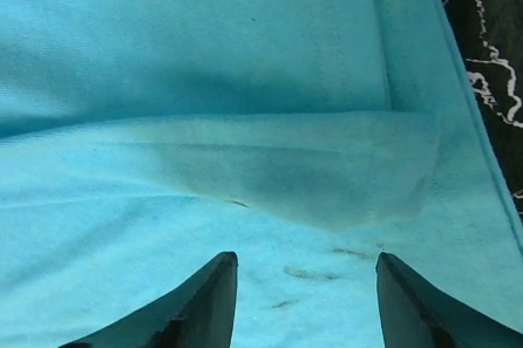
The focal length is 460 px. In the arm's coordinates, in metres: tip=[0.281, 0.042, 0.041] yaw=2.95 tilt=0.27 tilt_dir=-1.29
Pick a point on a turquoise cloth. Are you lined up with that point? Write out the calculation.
Turquoise cloth: at (143, 76)
Going straight down, the gripper lands at: (316, 203)
Error right in the image: about -0.056 m
Error up in the image: about 0.049 m
Image right, in the arm's axes = (cos(yaw), sin(yaw)) = (cos(2.95), sin(2.95)) = (-0.982, 0.190)
Image up, in the arm's axes = (-sin(yaw), cos(yaw)) = (-0.190, -0.982)
Move = error right * image right + error up * image up = -0.056 * (-0.982, 0.190) + 0.049 * (-0.190, -0.982) = (0.046, -0.059) m
Target = tip + move = (0.281, 0.042) + (0.046, -0.059) = (0.327, -0.017) m
Length of the move = sqrt(0.046^2 + (-0.059)^2) = 0.075 m
Lined up (within 0.02 m)? 0.075 >= 0.02, so no
